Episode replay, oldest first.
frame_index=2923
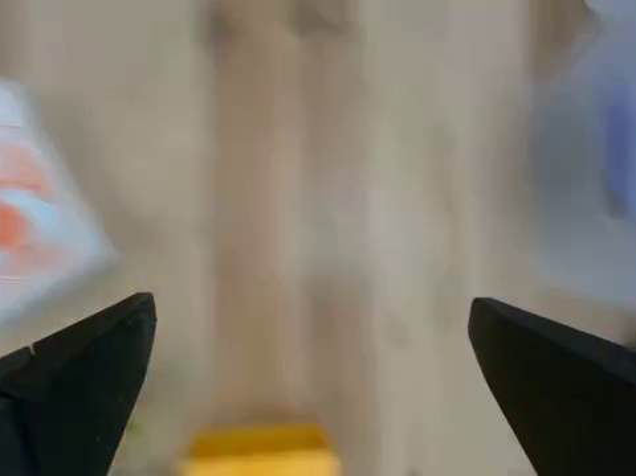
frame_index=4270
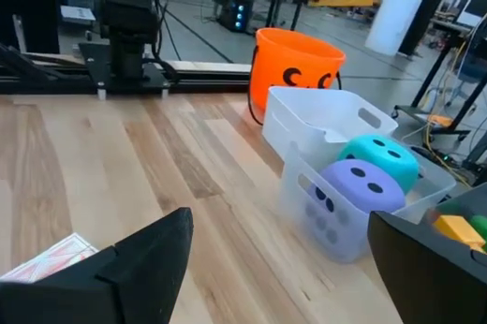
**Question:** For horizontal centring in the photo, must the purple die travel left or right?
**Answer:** left

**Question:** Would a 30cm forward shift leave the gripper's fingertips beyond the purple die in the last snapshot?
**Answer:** yes

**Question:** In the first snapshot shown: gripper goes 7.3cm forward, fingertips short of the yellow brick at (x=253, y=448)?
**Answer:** no

